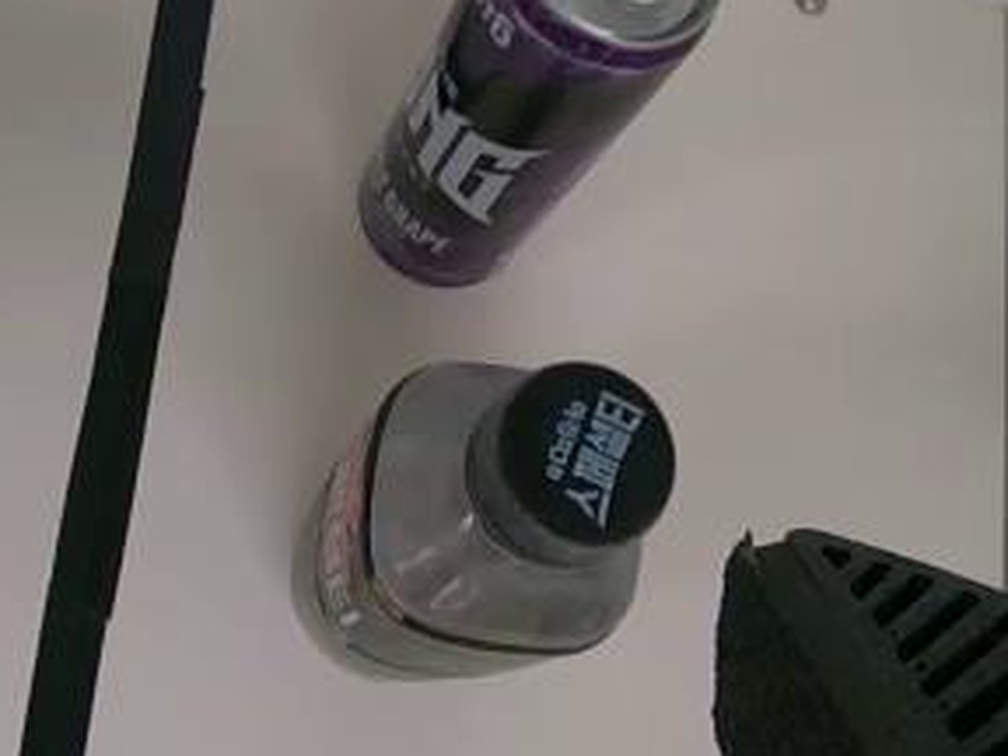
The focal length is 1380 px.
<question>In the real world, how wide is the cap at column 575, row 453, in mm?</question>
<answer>41 millimeters</answer>
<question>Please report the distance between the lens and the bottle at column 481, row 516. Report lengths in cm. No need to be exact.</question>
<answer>28 centimeters</answer>
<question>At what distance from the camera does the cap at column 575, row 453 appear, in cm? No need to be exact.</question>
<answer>27 centimeters</answer>
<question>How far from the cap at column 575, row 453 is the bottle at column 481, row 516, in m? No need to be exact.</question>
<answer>0.02 meters</answer>
